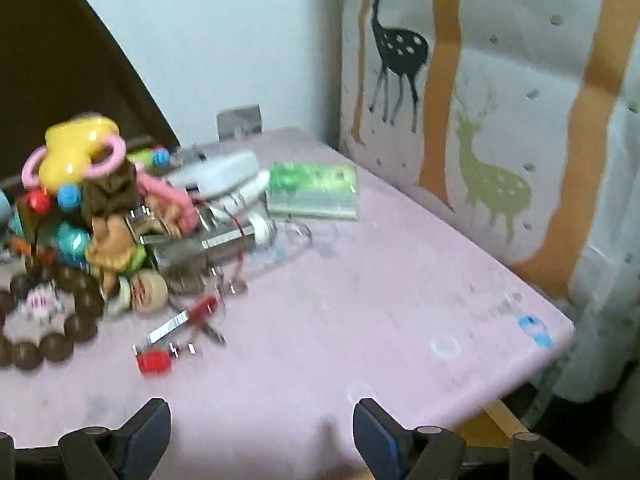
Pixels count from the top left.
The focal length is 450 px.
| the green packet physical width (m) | 0.07 |
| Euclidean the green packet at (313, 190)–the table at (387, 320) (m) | 0.13 |
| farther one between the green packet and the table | green packet |
